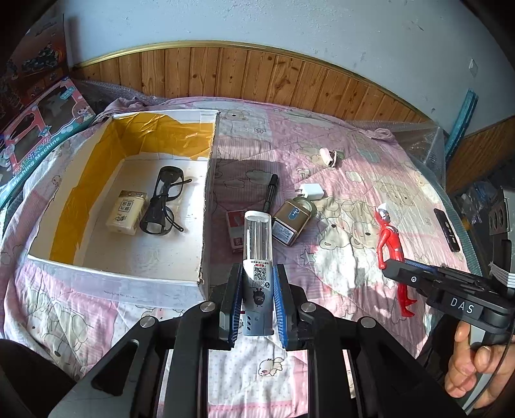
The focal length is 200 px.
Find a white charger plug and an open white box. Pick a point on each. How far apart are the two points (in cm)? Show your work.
White charger plug: pixel (311, 191), depth ≈ 38.5 cm
Open white box: pixel (206, 193), depth ≈ 20.1 cm
Difference across the image ≈ 16.4 cm
Depth difference = 38.5 - 20.1 = 18.4 cm
Straight-line distance = √(difference across the image² + depth difference²) = √(16.4² + 18.4²) = 24.6 cm
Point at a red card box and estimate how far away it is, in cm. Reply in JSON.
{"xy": [237, 231], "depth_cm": 30.3}
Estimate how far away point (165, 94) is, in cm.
55.2
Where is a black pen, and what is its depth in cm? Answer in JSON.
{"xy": [269, 193], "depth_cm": 36.9}
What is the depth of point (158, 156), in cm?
37.7
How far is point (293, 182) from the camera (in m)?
0.417
